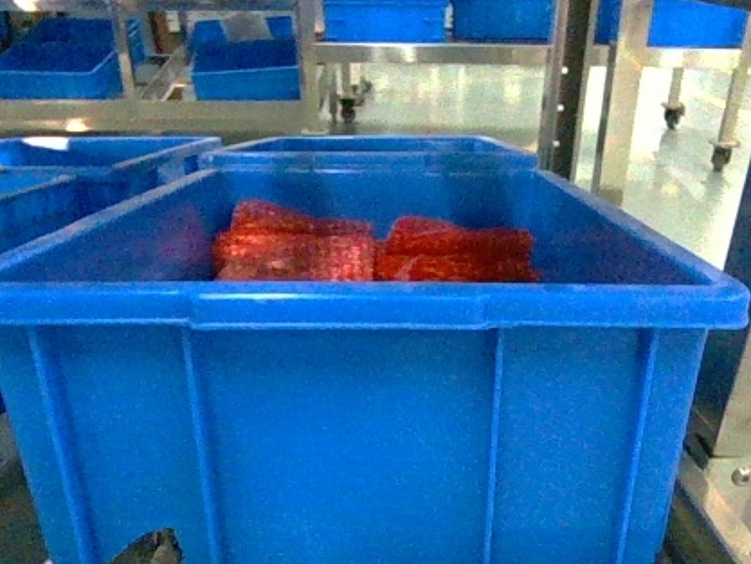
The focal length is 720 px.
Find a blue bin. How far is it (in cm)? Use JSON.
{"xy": [361, 440], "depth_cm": 32.9}
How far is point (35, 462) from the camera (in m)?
0.34
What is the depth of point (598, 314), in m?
0.30
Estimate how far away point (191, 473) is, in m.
0.34
